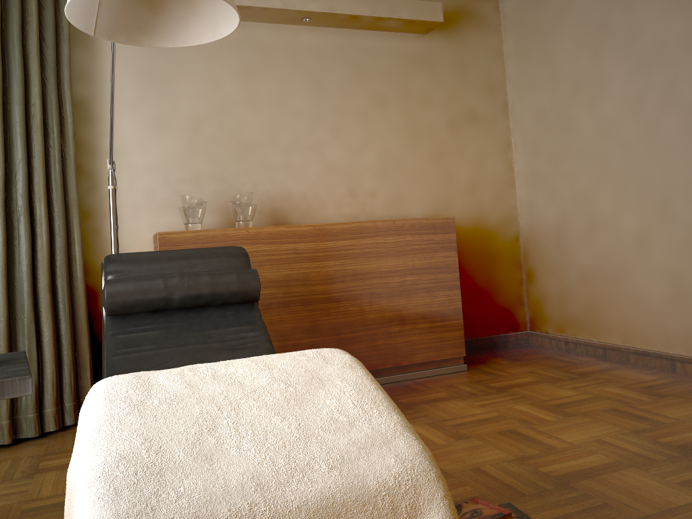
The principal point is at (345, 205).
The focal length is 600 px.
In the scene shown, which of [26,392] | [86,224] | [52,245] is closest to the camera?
[26,392]

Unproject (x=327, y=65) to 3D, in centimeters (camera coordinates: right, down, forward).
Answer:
(-12, -89, 379)

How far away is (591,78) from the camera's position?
3.53m

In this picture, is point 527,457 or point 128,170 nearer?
point 527,457

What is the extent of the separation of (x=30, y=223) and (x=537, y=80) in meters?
3.13

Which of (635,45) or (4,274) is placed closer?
(4,274)

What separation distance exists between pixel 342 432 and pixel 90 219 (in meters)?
2.52

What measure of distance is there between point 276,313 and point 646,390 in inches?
71.4

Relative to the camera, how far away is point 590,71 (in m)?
3.53

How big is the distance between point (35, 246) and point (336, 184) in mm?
1720

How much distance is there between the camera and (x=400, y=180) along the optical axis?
3.90m

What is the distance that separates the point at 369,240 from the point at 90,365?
155 centimetres

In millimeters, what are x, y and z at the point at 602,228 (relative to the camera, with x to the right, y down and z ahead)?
(1501, 134, 3494)

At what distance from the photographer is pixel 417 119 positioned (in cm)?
399

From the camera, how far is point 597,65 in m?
3.48

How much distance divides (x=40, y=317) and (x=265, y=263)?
107 centimetres

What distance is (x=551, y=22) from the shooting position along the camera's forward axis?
3823 millimetres

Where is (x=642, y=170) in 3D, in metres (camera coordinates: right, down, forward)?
(1.60, -0.19, 3.21)

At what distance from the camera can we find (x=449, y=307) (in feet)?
11.3

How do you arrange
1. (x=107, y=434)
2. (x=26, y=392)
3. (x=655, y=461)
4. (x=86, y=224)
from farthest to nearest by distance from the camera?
1. (x=86, y=224)
2. (x=655, y=461)
3. (x=26, y=392)
4. (x=107, y=434)

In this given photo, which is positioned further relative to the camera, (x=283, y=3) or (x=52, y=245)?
(x=283, y=3)

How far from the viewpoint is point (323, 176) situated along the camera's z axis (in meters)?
3.71

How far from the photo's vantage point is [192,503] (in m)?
0.94
